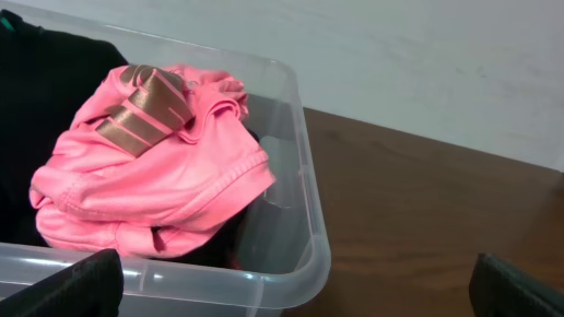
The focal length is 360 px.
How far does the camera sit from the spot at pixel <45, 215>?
Depth: 6.5 inches.
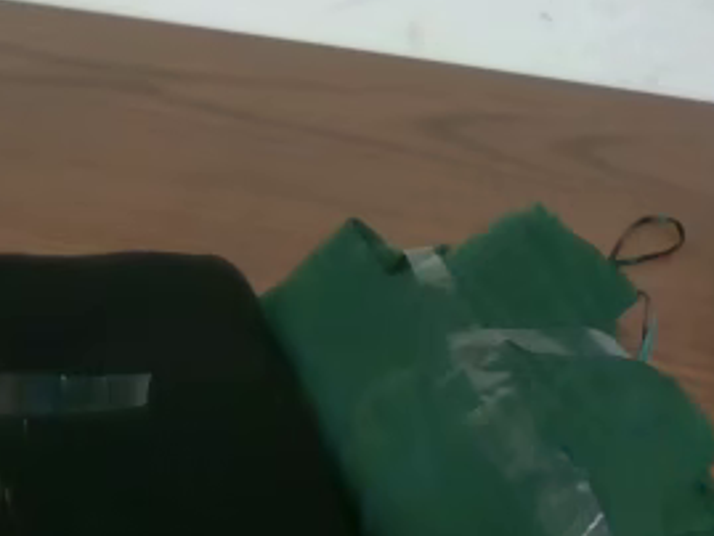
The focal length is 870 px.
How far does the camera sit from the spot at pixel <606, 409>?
Depth: 10.7 inches.
